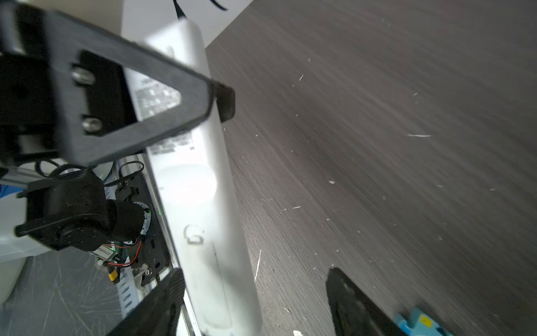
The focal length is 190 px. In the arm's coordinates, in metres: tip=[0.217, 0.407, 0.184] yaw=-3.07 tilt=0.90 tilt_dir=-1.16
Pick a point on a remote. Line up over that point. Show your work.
Remote: pixel (197, 186)
Spot straight below the gripper: (305, 258)
Offset right in the picture ≈ -0.027 m
Offset up in the picture ≈ 0.042 m
Picture right, in the arm's axes = (cos(yaw), sin(yaw)) = (cos(-3.07), sin(-3.07)) = (-0.997, -0.072)
Picture up, in the arm's axes = (-sin(yaw), cos(yaw)) = (0.072, -0.997)
Move = offset right × picture right + offset up × picture up = -0.027 × (-0.997, -0.072) + 0.042 × (0.072, -0.997) = (0.030, -0.040) m
Goal = tip + move = (0.217, 0.407) + (0.030, -0.040) = (0.247, 0.367) m
Length of the move = √(0.030² + (-0.040)²) = 0.050 m
Lined up before the move (within 0.02 m)? 0.050 ≥ 0.02, so no
